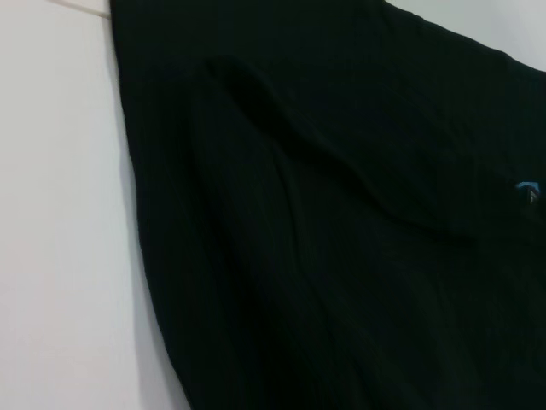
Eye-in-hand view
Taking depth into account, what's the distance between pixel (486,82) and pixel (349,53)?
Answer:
173 millimetres
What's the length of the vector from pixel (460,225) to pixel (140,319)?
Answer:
221 millimetres
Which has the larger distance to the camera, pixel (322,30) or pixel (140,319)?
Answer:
Pixel (322,30)
